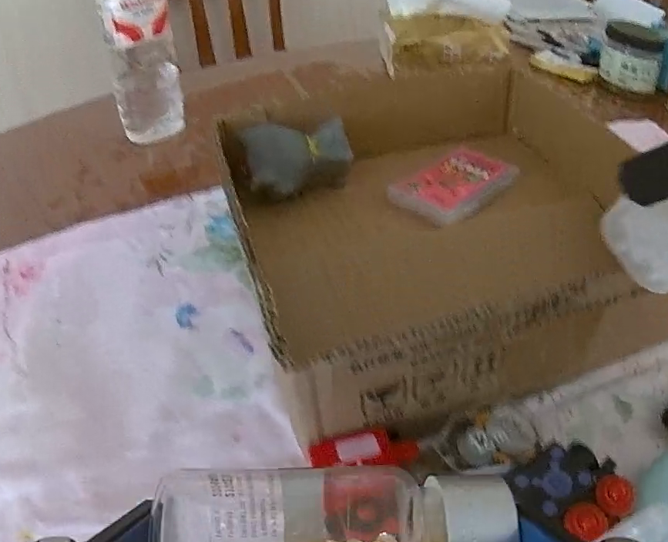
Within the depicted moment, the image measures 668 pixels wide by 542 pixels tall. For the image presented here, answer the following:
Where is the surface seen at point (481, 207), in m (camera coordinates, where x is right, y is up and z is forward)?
(0.100, 0.045, 0.383)

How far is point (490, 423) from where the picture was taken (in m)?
0.251

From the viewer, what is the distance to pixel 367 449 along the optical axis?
23.8cm

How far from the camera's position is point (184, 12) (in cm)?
114.2

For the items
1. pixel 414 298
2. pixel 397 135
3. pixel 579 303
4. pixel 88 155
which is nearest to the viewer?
pixel 579 303

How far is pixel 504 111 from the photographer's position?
0.459 meters

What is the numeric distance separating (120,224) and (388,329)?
232mm

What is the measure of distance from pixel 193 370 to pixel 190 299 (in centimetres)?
5.9

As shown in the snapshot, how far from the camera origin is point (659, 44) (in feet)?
1.729

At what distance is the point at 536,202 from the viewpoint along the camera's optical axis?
1.270 feet

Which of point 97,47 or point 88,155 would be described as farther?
point 97,47

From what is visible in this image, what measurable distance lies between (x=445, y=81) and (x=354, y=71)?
214 mm

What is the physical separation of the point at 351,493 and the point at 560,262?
256 millimetres

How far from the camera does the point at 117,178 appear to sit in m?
0.483

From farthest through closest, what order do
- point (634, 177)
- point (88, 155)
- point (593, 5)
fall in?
point (593, 5)
point (88, 155)
point (634, 177)

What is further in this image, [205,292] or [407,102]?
[407,102]

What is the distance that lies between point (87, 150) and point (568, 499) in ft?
1.706

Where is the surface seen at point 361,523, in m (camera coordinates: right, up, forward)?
(0.006, -0.055, 0.117)

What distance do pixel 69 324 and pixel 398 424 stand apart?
0.727ft

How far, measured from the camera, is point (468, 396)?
26.0 cm

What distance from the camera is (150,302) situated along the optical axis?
13.94 inches

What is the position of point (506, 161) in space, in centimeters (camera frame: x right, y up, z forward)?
(13.4, 9.0, 43.5)

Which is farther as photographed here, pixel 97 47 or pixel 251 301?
pixel 97 47
